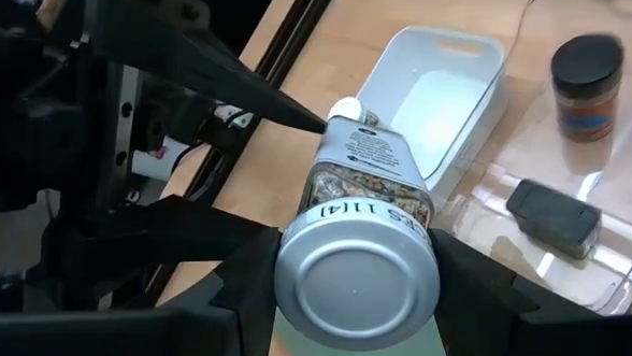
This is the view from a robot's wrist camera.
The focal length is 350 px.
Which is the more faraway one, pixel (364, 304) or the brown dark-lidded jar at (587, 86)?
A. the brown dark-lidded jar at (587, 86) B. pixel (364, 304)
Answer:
A. the brown dark-lidded jar at (587, 86)
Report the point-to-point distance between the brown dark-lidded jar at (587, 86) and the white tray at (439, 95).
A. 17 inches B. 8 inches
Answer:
B. 8 inches
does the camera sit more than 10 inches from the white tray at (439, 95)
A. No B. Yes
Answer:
B. Yes
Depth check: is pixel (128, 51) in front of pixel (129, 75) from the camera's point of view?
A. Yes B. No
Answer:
A. Yes
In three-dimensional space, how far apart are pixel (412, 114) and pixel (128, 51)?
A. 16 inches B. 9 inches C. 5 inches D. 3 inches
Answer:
A. 16 inches
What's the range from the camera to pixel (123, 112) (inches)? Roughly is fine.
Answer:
6 inches.
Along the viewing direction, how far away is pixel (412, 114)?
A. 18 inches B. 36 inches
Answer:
A. 18 inches
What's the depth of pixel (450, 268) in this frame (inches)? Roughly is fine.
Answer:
3 inches.
